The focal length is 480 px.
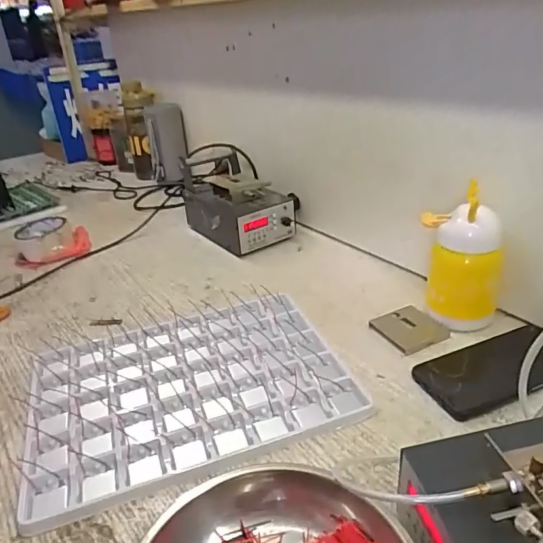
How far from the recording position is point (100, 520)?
0.379 metres

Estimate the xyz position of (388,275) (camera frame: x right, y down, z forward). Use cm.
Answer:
(16.3, 0.5, 67.3)

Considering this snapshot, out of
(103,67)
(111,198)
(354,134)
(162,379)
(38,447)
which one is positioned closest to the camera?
(38,447)

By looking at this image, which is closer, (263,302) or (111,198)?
(263,302)

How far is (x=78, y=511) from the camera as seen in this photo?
0.378 m

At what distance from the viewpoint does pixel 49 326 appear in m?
0.626

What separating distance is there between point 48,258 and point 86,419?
0.408 meters

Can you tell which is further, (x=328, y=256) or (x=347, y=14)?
(x=328, y=256)

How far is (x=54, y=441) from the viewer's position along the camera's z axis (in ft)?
1.465

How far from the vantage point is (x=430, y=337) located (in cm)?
54.5

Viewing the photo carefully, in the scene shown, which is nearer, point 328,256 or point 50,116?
point 328,256

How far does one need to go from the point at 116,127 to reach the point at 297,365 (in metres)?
0.936

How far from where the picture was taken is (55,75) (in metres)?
1.248

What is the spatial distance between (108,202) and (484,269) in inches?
31.21

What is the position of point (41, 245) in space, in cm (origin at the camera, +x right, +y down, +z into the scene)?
(-36.9, -4.1, 77.6)

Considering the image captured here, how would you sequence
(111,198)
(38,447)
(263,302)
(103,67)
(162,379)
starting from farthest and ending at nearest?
1. (103,67)
2. (111,198)
3. (263,302)
4. (162,379)
5. (38,447)

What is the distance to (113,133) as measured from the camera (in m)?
1.216

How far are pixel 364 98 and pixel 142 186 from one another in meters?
0.609

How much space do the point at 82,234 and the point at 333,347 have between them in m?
0.504

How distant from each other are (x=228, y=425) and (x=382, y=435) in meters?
0.140

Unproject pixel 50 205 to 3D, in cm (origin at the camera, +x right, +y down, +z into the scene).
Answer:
(-45.3, -13.6, 98.9)

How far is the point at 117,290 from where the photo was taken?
27.48 inches

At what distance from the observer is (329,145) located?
0.770 m
